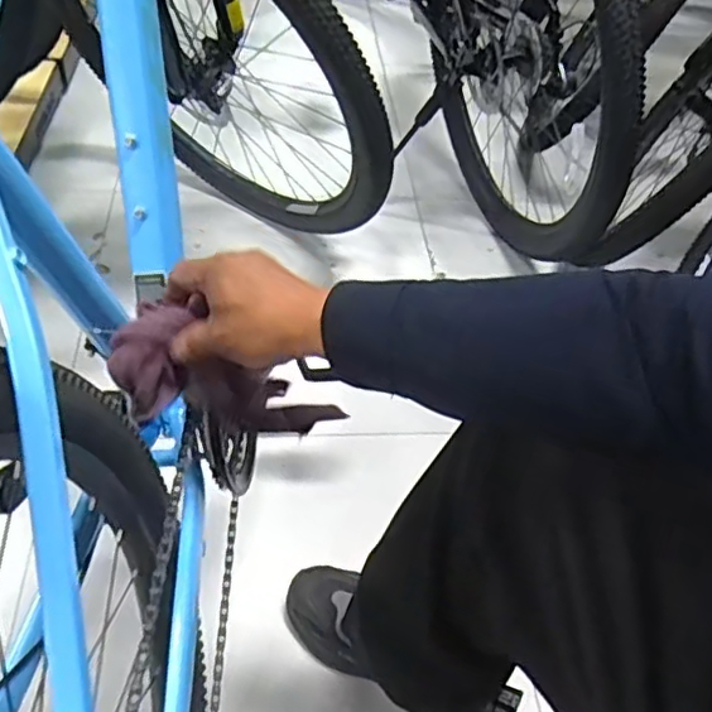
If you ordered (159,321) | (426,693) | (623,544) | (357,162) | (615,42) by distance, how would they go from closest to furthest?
(623,544), (159,321), (426,693), (615,42), (357,162)

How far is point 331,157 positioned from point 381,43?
37.67 inches

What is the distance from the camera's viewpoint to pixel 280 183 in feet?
4.17

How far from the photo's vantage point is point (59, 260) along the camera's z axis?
487 mm

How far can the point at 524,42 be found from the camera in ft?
3.79

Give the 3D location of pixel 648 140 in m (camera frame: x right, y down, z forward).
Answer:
(0.508, -0.374, 1.268)

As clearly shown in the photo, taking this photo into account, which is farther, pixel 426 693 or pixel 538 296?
pixel 426 693

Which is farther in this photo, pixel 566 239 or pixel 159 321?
pixel 566 239

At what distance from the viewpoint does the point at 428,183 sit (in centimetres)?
148.3

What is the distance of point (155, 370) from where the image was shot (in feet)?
1.81

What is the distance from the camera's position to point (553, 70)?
1160mm

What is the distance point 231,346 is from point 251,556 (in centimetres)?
55.7

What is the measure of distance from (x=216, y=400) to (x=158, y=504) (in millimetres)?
107

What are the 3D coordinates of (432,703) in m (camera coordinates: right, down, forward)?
(0.078, 0.353, 0.740)

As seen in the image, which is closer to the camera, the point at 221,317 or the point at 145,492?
the point at 221,317

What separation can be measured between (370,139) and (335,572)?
0.57m

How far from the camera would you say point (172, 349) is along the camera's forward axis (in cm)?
55.3

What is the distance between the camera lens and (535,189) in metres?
1.39

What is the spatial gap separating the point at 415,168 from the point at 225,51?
52.3cm

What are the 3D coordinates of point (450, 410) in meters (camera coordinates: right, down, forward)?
(0.061, 0.036, 0.473)

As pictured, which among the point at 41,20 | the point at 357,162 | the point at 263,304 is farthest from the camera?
the point at 41,20

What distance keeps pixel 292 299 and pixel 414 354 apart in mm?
94

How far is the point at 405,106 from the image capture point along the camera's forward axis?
1676 millimetres
